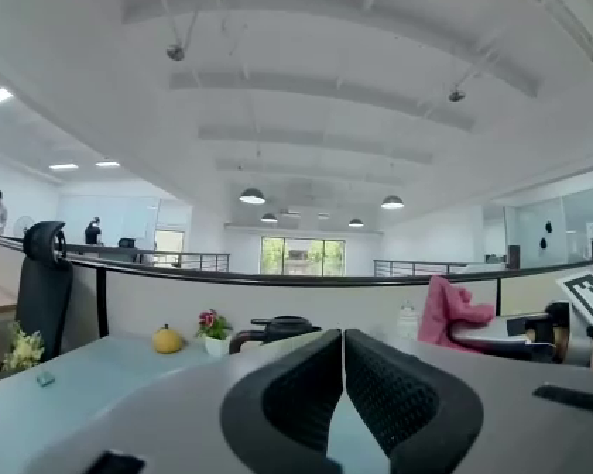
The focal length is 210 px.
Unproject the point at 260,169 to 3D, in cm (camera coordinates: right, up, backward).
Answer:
(-91.8, 164.5, -517.6)

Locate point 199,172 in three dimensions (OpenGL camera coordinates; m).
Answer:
(-2.411, 1.541, -5.045)

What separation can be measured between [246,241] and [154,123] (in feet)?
12.915

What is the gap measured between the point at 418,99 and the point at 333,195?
3.592m

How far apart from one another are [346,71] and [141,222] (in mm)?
5368

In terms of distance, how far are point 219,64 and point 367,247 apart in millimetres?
5448

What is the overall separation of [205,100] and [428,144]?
4.470 m

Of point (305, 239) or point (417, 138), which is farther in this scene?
point (305, 239)

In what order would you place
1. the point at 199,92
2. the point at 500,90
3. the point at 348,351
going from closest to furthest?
the point at 348,351 → the point at 500,90 → the point at 199,92

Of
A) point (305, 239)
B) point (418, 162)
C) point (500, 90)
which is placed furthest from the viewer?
point (305, 239)

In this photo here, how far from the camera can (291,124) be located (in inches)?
154.61

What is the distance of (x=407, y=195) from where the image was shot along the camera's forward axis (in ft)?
17.408

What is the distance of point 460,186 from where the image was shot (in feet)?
11.415

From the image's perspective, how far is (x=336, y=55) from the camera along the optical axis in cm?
226.6

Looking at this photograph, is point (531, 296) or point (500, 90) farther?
point (500, 90)

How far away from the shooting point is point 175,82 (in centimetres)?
278.6

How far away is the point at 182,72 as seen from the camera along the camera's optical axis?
262.8 centimetres

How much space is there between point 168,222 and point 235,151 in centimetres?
240.8

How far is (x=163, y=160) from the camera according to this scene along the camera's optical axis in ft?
11.841

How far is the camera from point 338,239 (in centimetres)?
602.7

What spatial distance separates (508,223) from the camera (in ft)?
11.137

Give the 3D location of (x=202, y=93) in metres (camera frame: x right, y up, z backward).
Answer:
(-1.652, 2.339, -3.093)

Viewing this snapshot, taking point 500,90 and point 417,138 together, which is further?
point 417,138
